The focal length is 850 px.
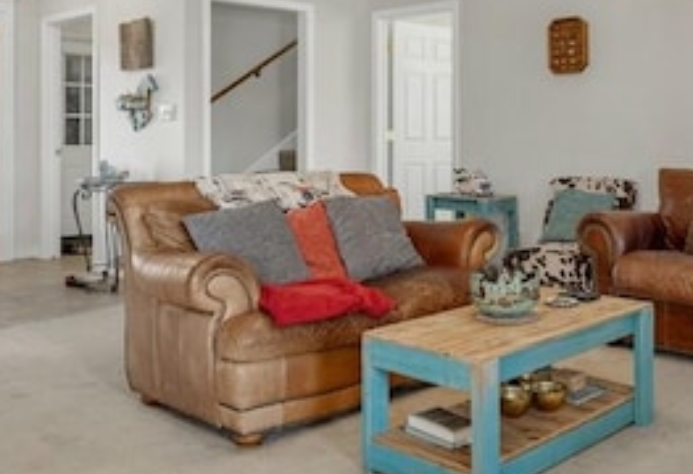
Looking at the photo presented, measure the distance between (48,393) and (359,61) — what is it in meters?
3.82

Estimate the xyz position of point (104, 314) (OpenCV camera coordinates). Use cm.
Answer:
(-142, 45, 552)

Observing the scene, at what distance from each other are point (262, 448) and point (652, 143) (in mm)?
3100

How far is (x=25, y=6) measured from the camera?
7607 mm

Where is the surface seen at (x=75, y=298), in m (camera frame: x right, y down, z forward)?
(-1.74, 0.38, 6.07)

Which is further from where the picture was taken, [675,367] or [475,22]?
[475,22]

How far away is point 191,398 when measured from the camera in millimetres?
3287

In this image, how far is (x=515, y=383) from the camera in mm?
2992

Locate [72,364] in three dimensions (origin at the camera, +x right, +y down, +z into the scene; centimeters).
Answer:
(-125, 58, 437)

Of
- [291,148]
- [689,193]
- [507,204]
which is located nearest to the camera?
[689,193]

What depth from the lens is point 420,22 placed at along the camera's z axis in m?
6.84

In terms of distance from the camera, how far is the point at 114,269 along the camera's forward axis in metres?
6.31

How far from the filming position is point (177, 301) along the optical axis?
127 inches

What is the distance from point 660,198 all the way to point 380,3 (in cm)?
305

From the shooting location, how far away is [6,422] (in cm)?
355

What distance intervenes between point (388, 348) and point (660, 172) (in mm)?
2647

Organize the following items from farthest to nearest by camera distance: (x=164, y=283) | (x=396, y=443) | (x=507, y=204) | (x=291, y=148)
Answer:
(x=291, y=148)
(x=507, y=204)
(x=164, y=283)
(x=396, y=443)

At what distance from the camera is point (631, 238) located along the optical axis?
4.21m

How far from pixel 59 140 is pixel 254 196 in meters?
4.53

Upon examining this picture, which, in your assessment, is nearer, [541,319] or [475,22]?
[541,319]

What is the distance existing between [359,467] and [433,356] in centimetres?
54

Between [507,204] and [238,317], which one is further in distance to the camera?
[507,204]

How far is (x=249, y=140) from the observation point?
774 centimetres
